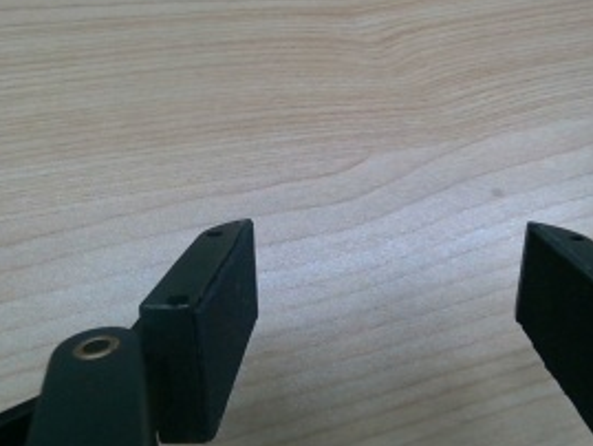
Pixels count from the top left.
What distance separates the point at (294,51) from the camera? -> about 6.7 inches
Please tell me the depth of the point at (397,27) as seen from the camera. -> about 6.9 inches
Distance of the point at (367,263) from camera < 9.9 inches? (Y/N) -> Y
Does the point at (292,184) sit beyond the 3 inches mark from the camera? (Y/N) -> Y
